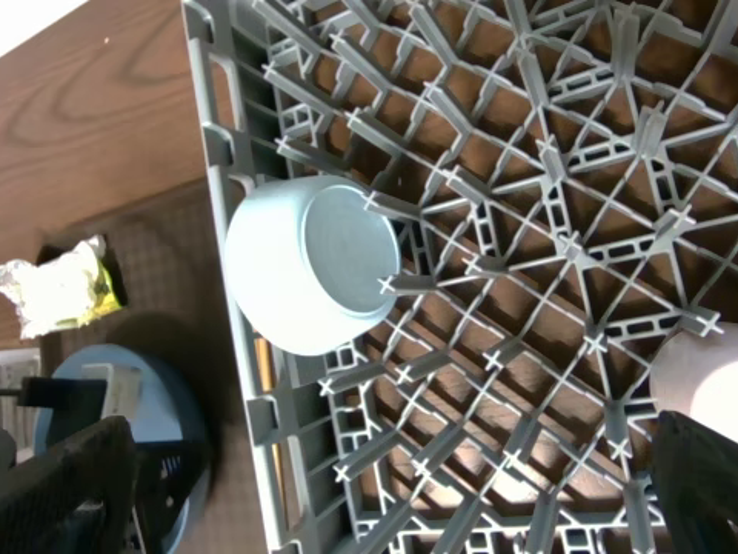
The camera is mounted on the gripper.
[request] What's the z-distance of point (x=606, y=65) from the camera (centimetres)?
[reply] Somewhere near 31.5 cm.
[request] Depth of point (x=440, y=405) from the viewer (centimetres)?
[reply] Roughly 37.3 cm from the viewpoint.
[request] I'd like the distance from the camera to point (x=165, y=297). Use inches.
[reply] Approximately 19.3 in.
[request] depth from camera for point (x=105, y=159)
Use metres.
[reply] Roughly 0.535 m.
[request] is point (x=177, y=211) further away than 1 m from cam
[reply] no
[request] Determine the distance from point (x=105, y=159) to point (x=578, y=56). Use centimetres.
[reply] About 46.7 cm, straight-line.
